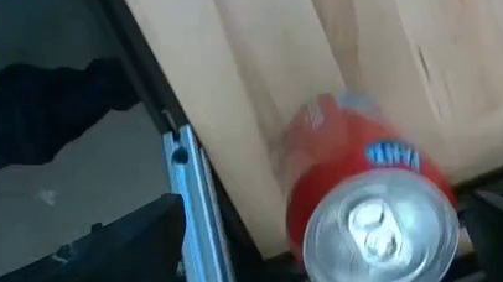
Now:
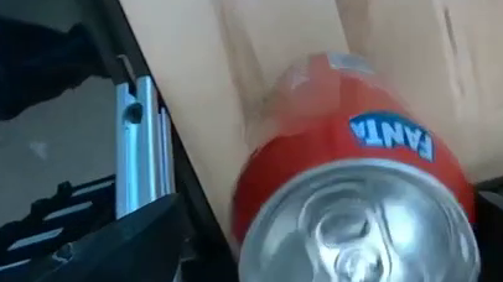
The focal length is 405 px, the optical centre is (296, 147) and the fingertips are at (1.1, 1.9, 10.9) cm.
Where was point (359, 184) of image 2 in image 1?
[374, 189]
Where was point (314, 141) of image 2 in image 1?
[340, 164]
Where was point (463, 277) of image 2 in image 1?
[450, 247]
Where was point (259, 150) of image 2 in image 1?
[301, 175]
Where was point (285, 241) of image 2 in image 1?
[329, 234]
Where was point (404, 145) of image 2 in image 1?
[401, 161]
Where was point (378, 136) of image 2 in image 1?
[383, 156]
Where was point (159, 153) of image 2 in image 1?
[205, 186]
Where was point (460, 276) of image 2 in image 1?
[448, 246]
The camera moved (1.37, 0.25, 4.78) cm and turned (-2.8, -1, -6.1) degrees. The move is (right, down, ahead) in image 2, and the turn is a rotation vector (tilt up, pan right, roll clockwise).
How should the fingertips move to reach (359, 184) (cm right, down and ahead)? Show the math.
Match in image 1: (374, 189)
Lens distortion: small
Without the rotation = (374, 189) rotated by (2.8, 1, 6.1) degrees = (377, 178)
Parallax in x = 377 - 359 = 18 px
Pixels from centre = 377 - 296 = 81 px
Depth = (focal length * move right - pixels from centre * move ahead) / parallax = (405 * 1.37 - 81 * 4.78) / 18 = (554.85 - 387.18) / 18 = 167.67 / 18 = 9.3 cm
Right of the camera = (x - centre x) * depth / focal length = (359 - 296) * 9.3 / 405 = 1.4 cm
Down from the camera = (y - centre y) * depth / focal length = (184 - 147) * 9.3 / 405 = 0.8 cm
Offset = (right, down, depth) - fingertips = (1.4, 0.8, 9.3) - (1.1, 1.9, 10.9) = (0.3, -1.1, -1.6) cm
Is that point where the fingertips would close? maybe
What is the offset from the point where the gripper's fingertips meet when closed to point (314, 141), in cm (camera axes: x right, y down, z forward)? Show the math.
Match in image 1: (340, 164)
Lens distortion: small
Without the rotation = (340, 164) rotated by (2.8, 1, 6.1) degrees = (346, 149)
Parallax in x = 346 - 314 = 32 px
Pixels from centre = 346 - 296 = 50 px
Depth = (focal length * move right - pixels from centre * move ahead) / parallax = (405 * 1.37 - 50 * 4.78) / 32 = (554.85 - 239) / 32 = 315.85 / 32 = 9.9 cm
Right of the camera = (x - centre x) * depth / focal length = (314 - 296) * 9.9 / 405 = 0.4 cm
Down from the camera = (y - centre y) * depth / focal length = (141 - 147) * 9.9 / 405 = -0.1 cm
Offset = (right, down, depth) - fingertips = (0.4, -0.1, 9.9) - (1.1, 1.9, 10.9) = (-0.7, -2.0, -1.0) cm
Is that point where the fingertips would close? no
